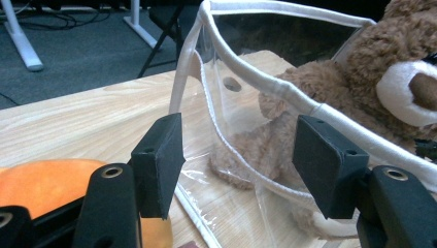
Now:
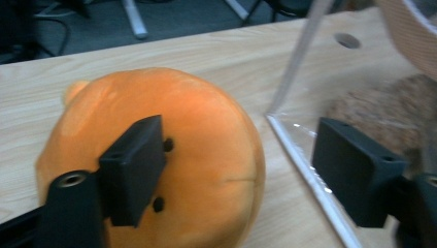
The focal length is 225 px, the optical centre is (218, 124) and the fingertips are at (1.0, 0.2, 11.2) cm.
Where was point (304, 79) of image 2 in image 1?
[195, 125]
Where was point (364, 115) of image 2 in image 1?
[235, 159]
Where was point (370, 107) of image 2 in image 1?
[239, 152]
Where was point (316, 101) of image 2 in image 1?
[206, 146]
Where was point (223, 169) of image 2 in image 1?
out of view
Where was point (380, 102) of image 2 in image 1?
[246, 147]
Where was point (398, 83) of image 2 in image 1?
[257, 129]
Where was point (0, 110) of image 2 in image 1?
out of view
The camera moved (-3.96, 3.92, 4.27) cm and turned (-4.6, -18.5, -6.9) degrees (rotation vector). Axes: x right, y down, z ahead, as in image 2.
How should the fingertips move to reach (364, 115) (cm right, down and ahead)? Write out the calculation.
Same point in image 1: (235, 159)
Lens distortion: small
Corrected for the turn = (235, 159) rotated by (4.6, 18.5, 6.9) degrees = (308, 149)
Disparity in x = 308 − 364 = -56 px
Pixels from centre = 308 − 218 = 90 px
Depth = (focal length × move right − pixels from centre × move ahead) ÷ disparity = (225 × (-3.96) − 90 × 4.27) ÷ (-56) = (-891 − 384.3) ÷ (-56) = -1275.3 ÷ (-56) = 22.8 cm
Right of the camera = (x − centre x) × depth ÷ focal length = (364 − 218) × 22.8 ÷ 225 = 14.8 cm
Down from the camera = (y − centre y) × depth ÷ focal length = (115 − 124) × 22.8 ÷ 225 = -0.9 cm
Offset = (right, down, depth) − fingertips = (14.8, -0.9, 22.8) − (1.0, 0.2, 11.2) = (13.8, -1.1, 11.6) cm
Between the fingers? no
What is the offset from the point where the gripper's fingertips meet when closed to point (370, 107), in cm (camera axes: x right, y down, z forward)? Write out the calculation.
Same point in image 1: (239, 152)
Lens distortion: small
Corrected for the turn = (239, 152) rotated by (4.6, 18.5, 6.9) degrees = (314, 142)
Disparity in x = 314 − 370 = -56 px
Pixels from centre = 314 − 218 = 96 px
Depth = (focal length × move right − pixels from centre × move ahead) ÷ disparity = (225 × (-3.96) − 96 × 4.27) ÷ (-56) = (-891 − 409.92) ÷ (-56) = -1300.92 ÷ (-56) = 23.2 cm
Right of the camera ≈ 15.9 cm
Down from the camera ≈ -1.7 cm
Offset = (right, down, depth) − fingertips = (15.9, -1.7, 23.2) − (1.0, 0.2, 11.2) = (14.9, -1.9, 12.0) cm
Between the fingers? no
